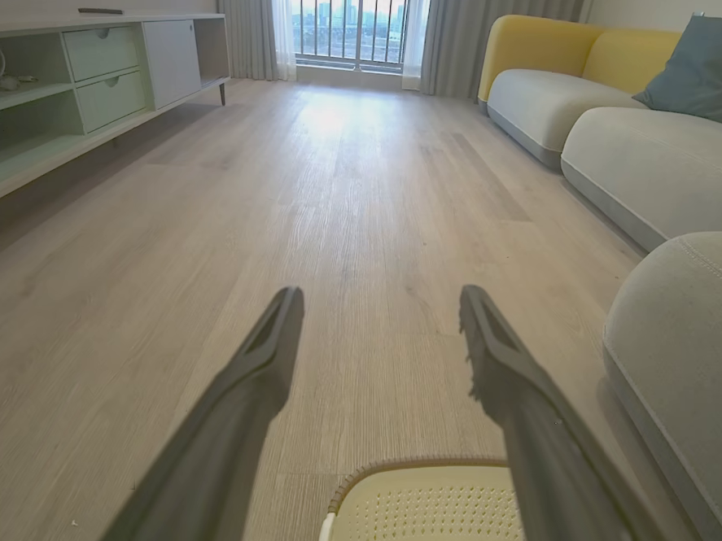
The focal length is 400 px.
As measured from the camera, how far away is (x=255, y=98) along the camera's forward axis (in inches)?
106.46

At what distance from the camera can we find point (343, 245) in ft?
3.795

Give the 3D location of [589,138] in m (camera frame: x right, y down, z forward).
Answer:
(0.893, -0.516, 1.465)

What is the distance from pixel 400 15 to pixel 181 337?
11.277 feet

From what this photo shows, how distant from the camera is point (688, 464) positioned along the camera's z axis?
18.82 inches

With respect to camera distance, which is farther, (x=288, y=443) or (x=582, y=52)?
(x=582, y=52)

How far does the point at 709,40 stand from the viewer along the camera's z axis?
1.419 metres

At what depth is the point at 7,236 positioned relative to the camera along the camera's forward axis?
3.622ft

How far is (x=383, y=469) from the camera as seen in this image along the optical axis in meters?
0.442

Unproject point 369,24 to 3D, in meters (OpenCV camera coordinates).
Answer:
(0.070, -2.110, 3.303)

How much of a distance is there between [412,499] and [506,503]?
11.5 centimetres

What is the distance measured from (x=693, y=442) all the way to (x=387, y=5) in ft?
12.139

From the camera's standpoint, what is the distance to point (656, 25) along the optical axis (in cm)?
226.0

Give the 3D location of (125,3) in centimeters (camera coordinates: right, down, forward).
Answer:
(-113.4, -128.5, 189.5)

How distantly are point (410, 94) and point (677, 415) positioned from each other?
3215mm

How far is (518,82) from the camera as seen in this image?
2188mm

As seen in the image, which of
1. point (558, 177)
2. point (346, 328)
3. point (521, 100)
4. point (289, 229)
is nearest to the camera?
point (346, 328)

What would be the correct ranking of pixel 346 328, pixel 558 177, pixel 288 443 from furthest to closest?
pixel 558 177, pixel 346 328, pixel 288 443

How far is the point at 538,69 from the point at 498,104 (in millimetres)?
454

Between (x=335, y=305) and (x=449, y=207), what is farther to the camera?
(x=449, y=207)

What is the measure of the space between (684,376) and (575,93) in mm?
1638

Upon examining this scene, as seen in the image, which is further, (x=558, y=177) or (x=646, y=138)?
(x=558, y=177)

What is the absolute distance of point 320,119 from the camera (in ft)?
7.780
